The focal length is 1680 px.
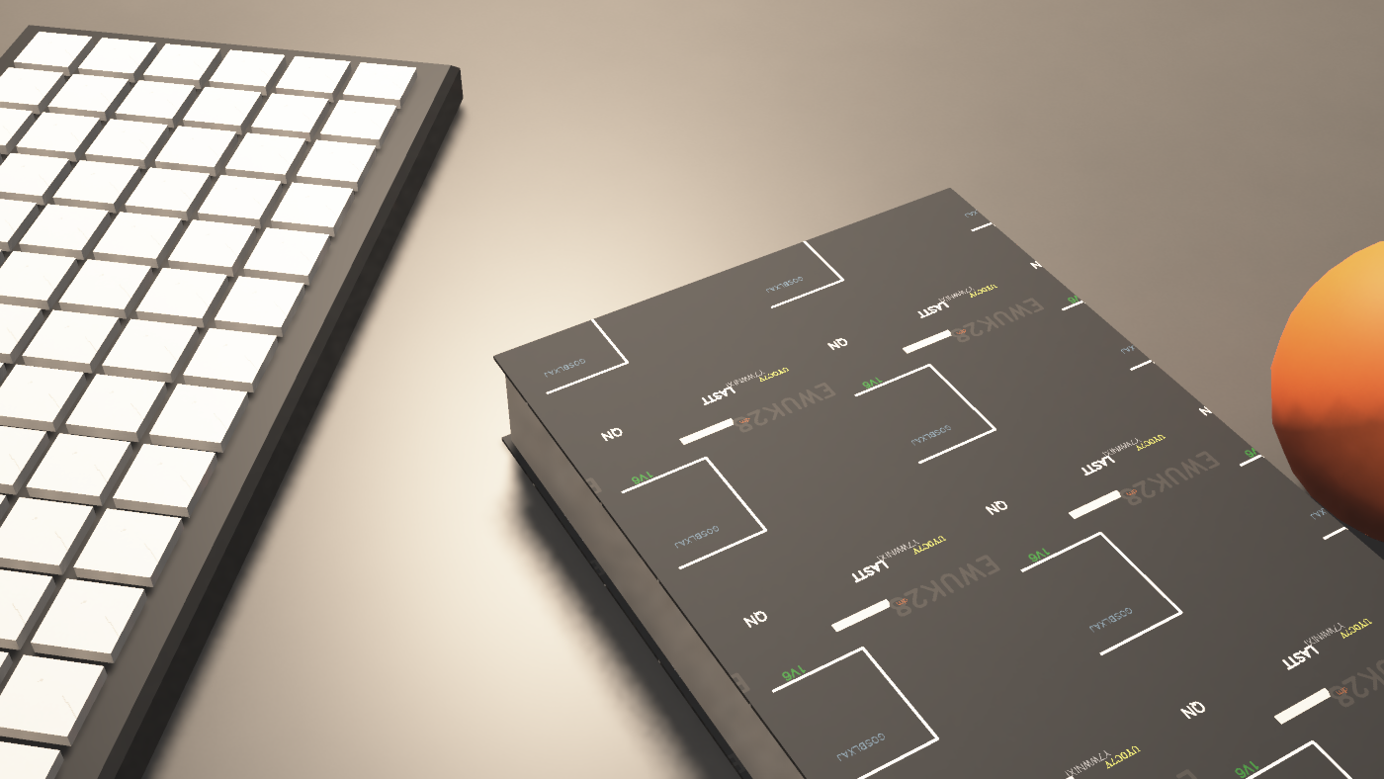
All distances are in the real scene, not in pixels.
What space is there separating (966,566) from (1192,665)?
45 millimetres

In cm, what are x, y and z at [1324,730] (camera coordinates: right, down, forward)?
(11.1, 6.0, 29.4)

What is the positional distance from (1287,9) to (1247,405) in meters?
0.188

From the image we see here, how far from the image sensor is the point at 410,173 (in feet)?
1.438

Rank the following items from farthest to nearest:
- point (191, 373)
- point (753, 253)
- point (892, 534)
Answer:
point (753, 253), point (191, 373), point (892, 534)

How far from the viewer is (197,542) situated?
341mm

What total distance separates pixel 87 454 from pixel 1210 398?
0.253 m

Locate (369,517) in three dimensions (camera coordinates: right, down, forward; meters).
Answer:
(-0.070, 0.028, 0.365)

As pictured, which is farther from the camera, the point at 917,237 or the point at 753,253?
the point at 753,253

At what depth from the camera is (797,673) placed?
11.91 inches

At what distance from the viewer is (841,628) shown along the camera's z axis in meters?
0.310

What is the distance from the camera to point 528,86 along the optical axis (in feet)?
1.603

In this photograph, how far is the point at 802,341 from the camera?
368mm

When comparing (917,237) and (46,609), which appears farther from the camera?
(917,237)

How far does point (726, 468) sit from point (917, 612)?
51 millimetres

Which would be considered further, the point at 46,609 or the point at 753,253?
the point at 753,253

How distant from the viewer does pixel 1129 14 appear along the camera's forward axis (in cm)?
52.0

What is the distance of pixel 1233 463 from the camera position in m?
0.342

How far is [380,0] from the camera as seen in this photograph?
1.718ft

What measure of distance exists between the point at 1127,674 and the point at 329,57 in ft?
0.946

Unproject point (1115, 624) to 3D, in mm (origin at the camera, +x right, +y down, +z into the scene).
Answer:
(79, 44, 311)

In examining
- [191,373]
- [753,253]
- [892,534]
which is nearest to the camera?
[892,534]

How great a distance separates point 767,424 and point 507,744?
3.31 inches
